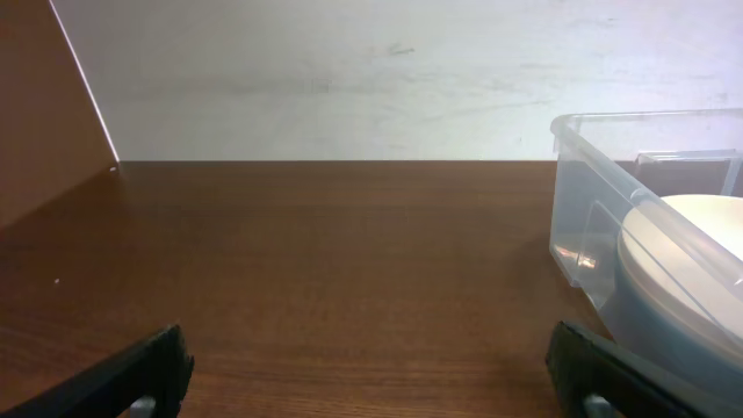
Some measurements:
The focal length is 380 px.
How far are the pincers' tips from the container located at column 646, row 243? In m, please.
0.237
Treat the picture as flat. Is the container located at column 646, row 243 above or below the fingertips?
above
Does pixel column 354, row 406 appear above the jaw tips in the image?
no
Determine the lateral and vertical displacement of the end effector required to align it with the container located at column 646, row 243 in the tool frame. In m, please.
right: 0.181 and down: 0.056
